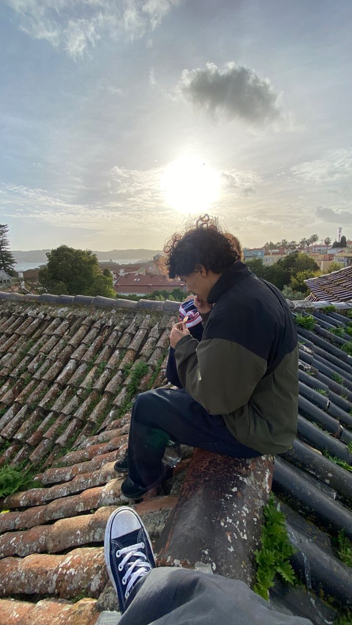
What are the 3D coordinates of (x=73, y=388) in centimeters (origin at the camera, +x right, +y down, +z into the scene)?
(-130, 97, 362)

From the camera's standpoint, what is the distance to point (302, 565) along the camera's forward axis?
1.38m

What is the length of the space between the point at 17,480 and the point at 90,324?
2.33m

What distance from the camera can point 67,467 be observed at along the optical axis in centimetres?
265

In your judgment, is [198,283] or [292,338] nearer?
[292,338]

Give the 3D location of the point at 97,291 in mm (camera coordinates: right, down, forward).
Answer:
(-7694, -2059, 27939)

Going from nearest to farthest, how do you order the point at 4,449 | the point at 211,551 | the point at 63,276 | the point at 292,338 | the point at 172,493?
the point at 211,551
the point at 292,338
the point at 172,493
the point at 4,449
the point at 63,276

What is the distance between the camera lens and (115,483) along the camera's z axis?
6.76 ft

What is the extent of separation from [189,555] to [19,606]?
0.94 meters

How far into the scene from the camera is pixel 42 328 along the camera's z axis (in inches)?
188

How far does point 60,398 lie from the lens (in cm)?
350

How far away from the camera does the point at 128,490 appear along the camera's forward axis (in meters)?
1.83

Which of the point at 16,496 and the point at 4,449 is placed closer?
the point at 16,496

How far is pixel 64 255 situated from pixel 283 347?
27670 mm

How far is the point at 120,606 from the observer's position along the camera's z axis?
117 centimetres

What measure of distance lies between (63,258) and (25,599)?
27407 millimetres

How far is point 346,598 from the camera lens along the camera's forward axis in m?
1.32

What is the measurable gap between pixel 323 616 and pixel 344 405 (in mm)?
2176

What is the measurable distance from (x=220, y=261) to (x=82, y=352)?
9.79ft

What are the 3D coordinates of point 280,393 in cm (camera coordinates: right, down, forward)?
(55, 43, 150)

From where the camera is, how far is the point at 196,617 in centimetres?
86

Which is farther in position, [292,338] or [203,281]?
[203,281]

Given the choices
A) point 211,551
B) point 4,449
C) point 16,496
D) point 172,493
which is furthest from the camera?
point 4,449
